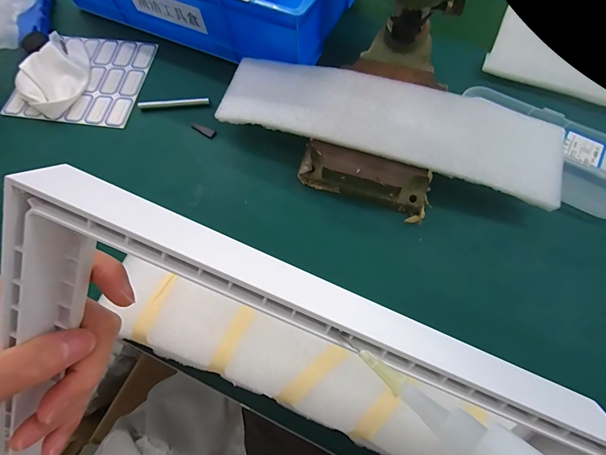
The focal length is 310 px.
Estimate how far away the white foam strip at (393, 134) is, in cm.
28.9
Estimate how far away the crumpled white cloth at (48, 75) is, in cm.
35.6
